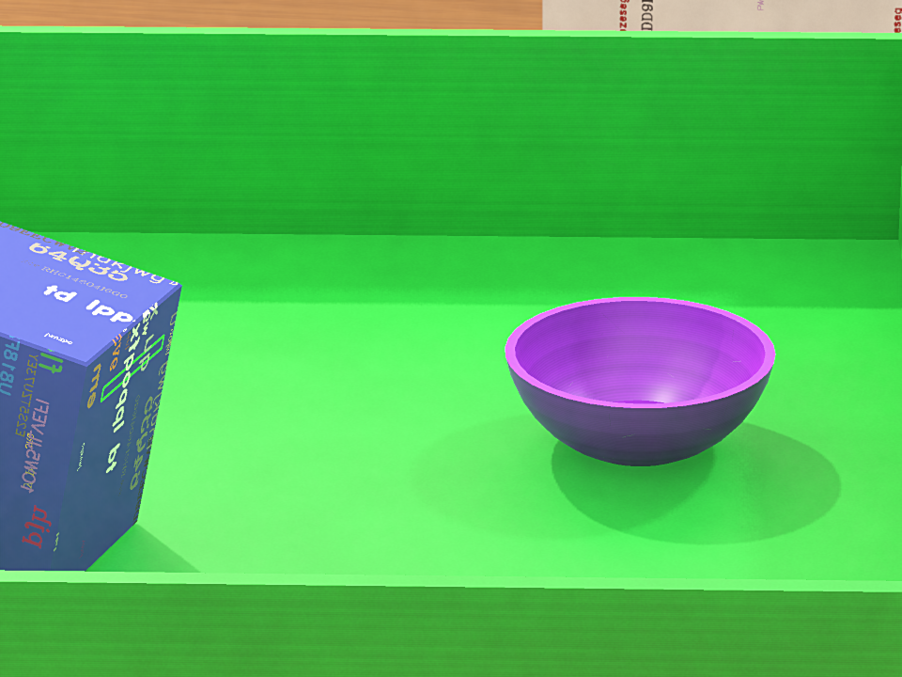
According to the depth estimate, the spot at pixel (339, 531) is 3.9 ft from the camera.
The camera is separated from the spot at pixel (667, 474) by 4.0 ft.
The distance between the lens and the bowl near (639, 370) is 4.1 ft.
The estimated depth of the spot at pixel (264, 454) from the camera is 4.1 ft.
